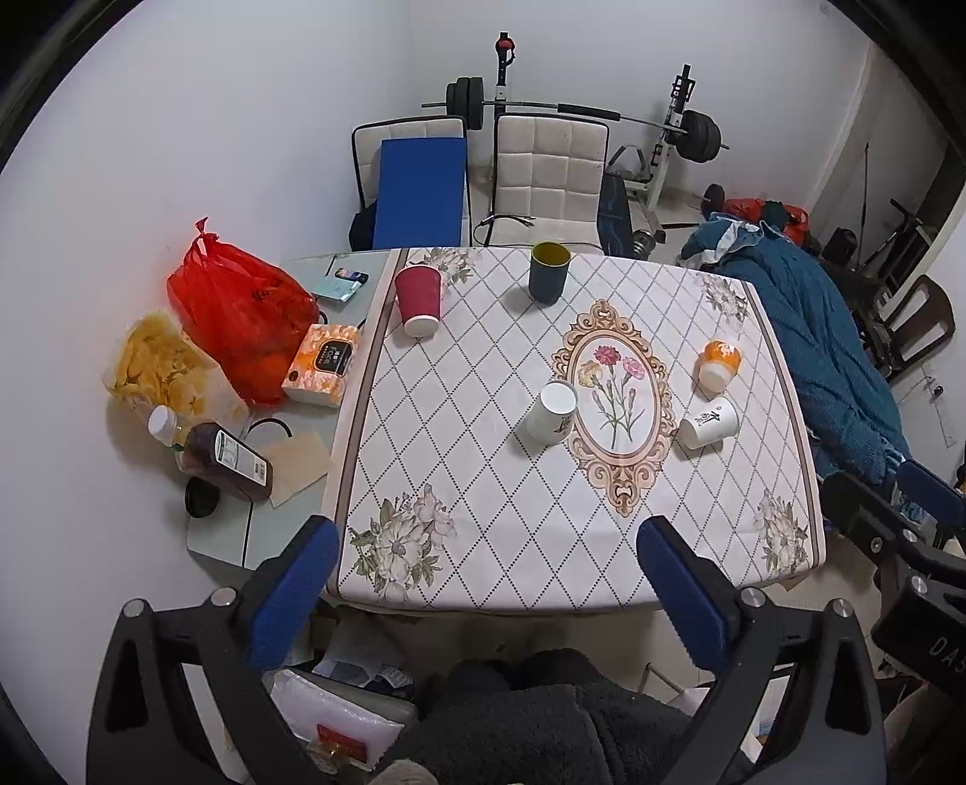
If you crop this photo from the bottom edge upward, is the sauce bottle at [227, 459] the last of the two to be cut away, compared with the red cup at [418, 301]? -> no
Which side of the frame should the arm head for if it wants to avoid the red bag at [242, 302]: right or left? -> right
